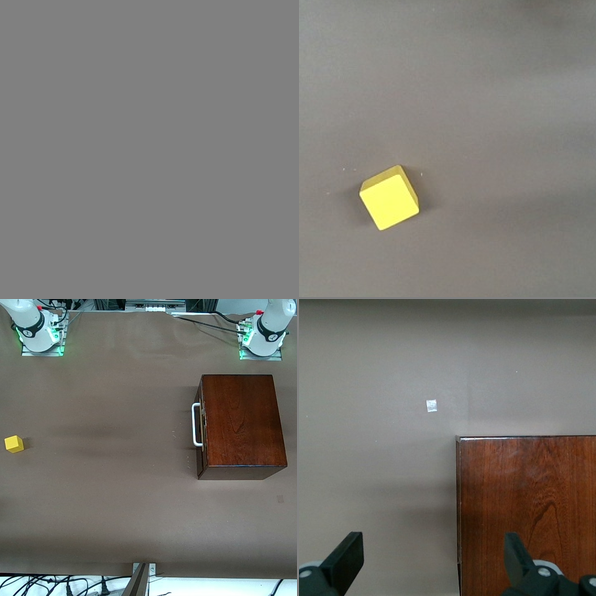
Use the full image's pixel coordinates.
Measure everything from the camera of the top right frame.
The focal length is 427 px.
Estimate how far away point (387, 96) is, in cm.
47.9
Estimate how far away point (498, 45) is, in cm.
46.6
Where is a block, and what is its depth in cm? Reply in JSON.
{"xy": [389, 197], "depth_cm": 45.6}
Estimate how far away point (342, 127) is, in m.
0.49
